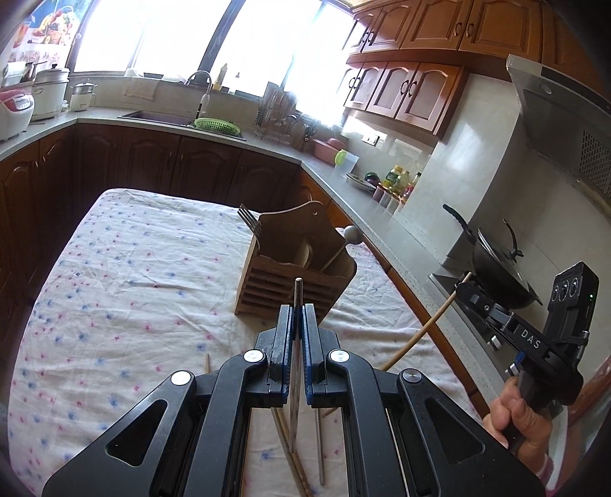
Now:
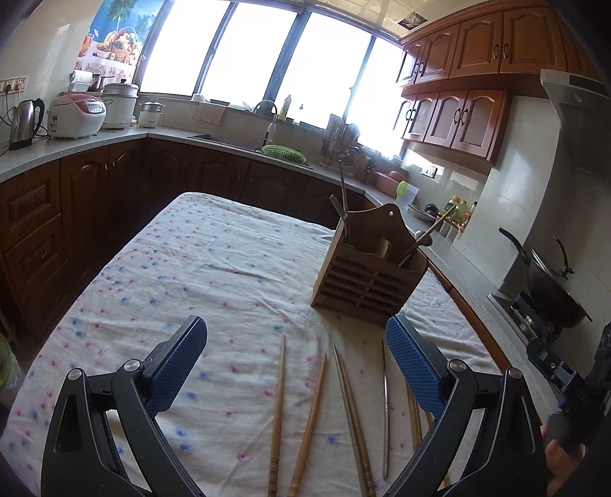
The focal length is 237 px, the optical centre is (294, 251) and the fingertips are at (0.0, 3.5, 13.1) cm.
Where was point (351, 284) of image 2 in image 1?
[273, 293]
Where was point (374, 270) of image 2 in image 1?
[295, 279]
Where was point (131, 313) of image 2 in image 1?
[66, 354]
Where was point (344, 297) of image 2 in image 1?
[267, 305]
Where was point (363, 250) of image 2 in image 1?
[281, 261]
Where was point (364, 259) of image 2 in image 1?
[282, 269]
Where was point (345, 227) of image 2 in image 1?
[257, 241]
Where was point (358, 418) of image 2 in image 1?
[289, 430]
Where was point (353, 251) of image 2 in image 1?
[269, 262]
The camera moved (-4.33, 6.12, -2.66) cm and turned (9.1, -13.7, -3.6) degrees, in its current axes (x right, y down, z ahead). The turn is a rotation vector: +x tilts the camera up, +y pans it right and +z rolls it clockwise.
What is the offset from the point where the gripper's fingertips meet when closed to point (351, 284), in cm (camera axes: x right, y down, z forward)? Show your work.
In image 1: (273, 293)
Lens distortion: small
With the camera's turn undone = (273, 293) rotated by (-9.1, 13.7, 3.6) degrees = (326, 334)
Parallax in y = 334 − 284 = 50 px
Pixels from centre = 334 − 251 = 83 px
Depth = (focal length × move down − pixels from centre × move ahead) ÷ parallax = (237 × 6.12 − 83 × (-2.66)) ÷ 50 = (1450.44 − (-220.78)) ÷ 50 = 1671.22 ÷ 50 = 33.4 cm
Right of the camera ≈ 8.3 cm
Down from the camera ≈ 4.9 cm
Offset = (right, down, depth) − fingertips = (8.3, 4.9, 33.4) − (0.0, 3.5, 13.1) = (8.3, 1.4, 20.3) cm
Would the fingertips close on that exact spot? no
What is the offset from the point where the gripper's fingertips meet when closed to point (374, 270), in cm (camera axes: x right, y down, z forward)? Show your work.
In image 1: (295, 279)
Lens distortion: small
With the camera's turn undone = (295, 279) rotated by (-9.1, 13.7, 3.6) degrees = (351, 322)
Parallax in y = 322 − 270 = 52 px
Pixels from centre = 322 − 251 = 71 px
Depth = (focal length × move down − pixels from centre × move ahead) ÷ parallax = (237 × 6.12 − 71 × (-2.66)) ÷ 52 = (1450.44 − (-188.86)) ÷ 52 = 1639.3 ÷ 52 = 31.5 cm
Right of the camera ≈ 11.2 cm
Down from the camera ≈ 2.8 cm
Offset = (right, down, depth) − fingertips = (11.2, 2.8, 31.5) − (0.0, 3.5, 13.1) = (11.2, -0.7, 18.4) cm
Would the fingertips close on that exact spot? no
